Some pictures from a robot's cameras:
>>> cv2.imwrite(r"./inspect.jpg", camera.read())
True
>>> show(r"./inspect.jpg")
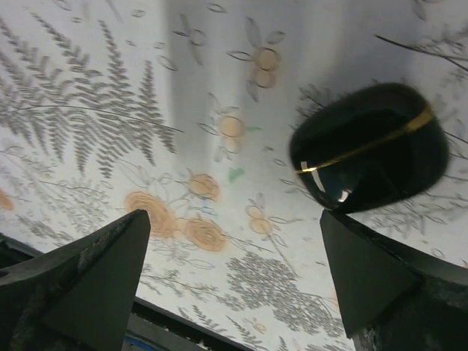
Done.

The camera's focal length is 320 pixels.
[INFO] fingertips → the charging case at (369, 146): 67 mm.
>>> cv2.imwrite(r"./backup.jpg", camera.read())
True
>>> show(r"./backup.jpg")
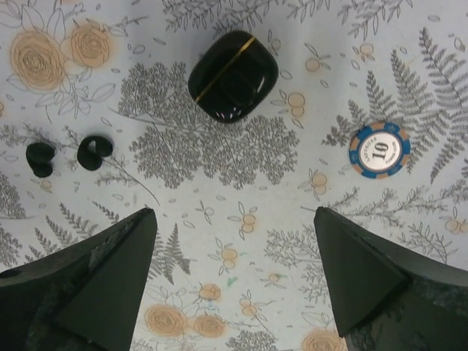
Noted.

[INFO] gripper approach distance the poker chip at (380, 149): 72 mm.
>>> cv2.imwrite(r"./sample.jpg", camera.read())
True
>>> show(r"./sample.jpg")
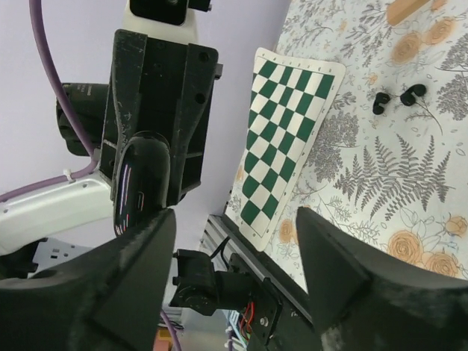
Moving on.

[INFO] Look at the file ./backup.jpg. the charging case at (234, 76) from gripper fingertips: 87 mm.
